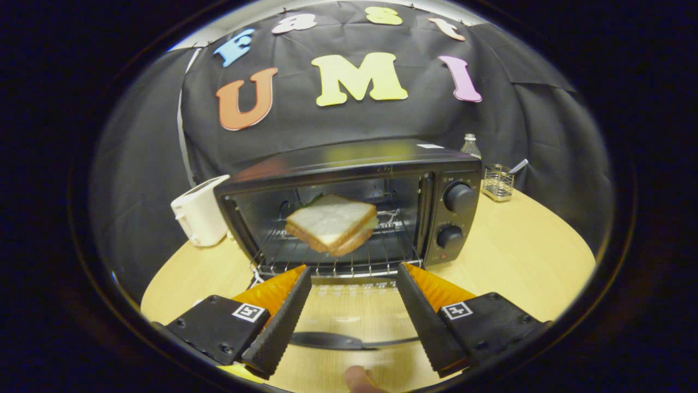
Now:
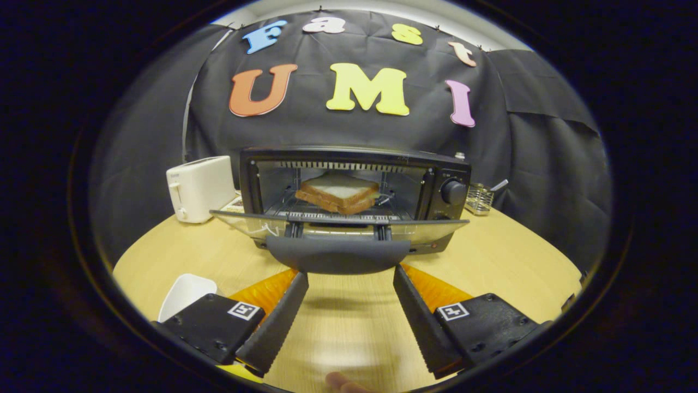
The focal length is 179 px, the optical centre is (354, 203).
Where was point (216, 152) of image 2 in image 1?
[220, 169]
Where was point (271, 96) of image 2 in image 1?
[259, 104]
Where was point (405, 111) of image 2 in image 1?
[404, 94]
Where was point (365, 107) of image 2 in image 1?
[358, 97]
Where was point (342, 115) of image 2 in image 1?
[336, 110]
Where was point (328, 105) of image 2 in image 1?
[319, 102]
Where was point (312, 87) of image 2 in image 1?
[297, 87]
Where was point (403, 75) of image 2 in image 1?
[392, 57]
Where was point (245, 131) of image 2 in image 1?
[243, 144]
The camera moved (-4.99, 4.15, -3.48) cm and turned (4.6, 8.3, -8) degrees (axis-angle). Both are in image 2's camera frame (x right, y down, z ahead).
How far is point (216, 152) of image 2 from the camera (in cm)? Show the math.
Match in image 1: (220, 169)
Lens distortion: too large to triangulate
Depth by eye: about 56.2 cm
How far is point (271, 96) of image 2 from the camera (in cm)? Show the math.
Match in image 1: (259, 104)
Lens distortion: too large to triangulate
Depth by eye: about 54.1 cm
